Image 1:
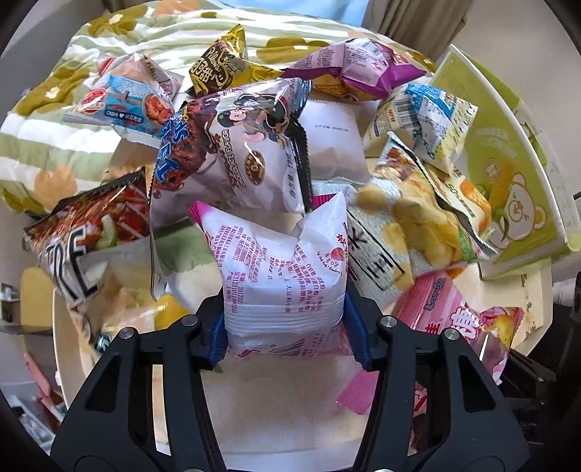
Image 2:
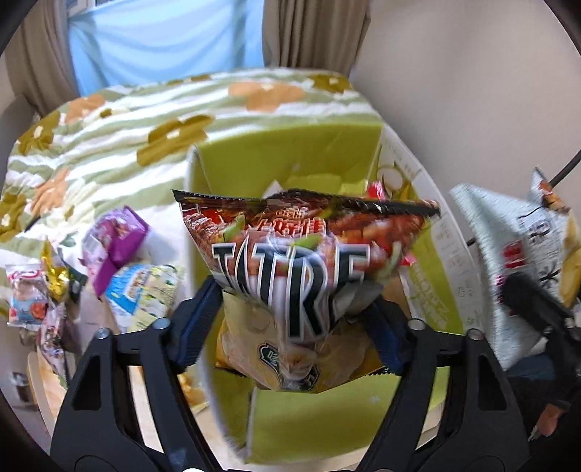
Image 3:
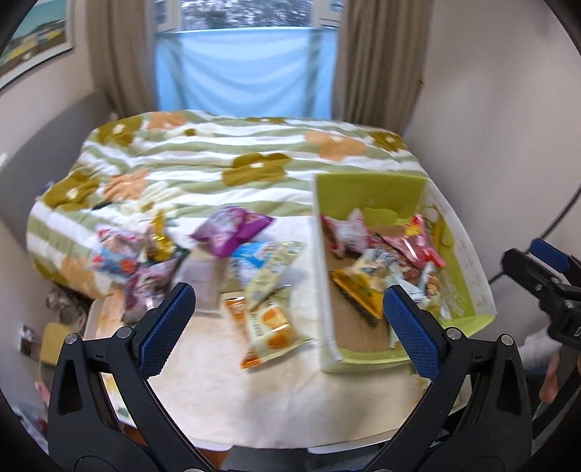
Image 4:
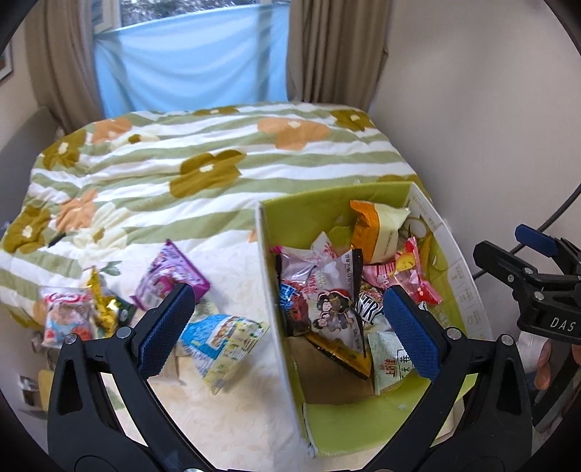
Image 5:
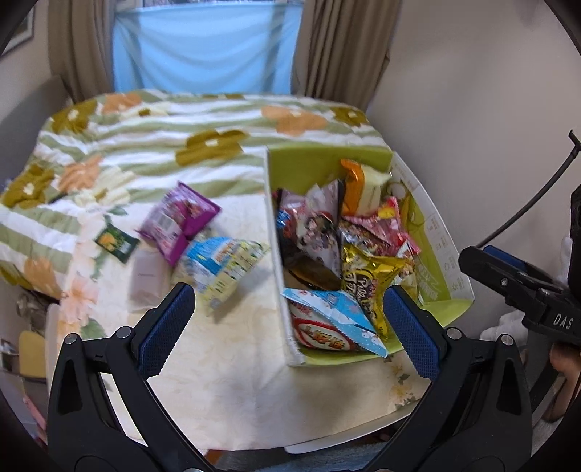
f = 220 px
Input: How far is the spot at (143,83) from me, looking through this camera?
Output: 109.4 cm
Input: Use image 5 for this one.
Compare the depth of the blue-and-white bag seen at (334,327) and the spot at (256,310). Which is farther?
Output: The spot at (256,310)
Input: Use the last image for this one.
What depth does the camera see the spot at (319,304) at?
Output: 21.0 cm
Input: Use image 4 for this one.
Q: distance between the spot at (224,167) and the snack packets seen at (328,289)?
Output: 67.3 cm
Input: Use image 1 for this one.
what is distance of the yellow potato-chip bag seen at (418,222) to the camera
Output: 10.0 cm
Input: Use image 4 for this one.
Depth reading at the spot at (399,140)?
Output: 110.5 cm
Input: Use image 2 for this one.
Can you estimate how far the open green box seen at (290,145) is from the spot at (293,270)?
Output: 21.3 cm
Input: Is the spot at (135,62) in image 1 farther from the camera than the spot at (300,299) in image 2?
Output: Yes
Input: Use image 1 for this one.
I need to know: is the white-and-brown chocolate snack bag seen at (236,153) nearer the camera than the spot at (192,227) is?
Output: Yes
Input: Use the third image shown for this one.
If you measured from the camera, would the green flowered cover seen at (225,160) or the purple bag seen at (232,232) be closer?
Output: The purple bag
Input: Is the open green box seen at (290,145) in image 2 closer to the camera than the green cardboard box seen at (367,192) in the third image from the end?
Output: Yes
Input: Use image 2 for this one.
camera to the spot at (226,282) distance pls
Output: 8.4 cm
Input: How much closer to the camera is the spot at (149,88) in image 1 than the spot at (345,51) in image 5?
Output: 96.2 cm
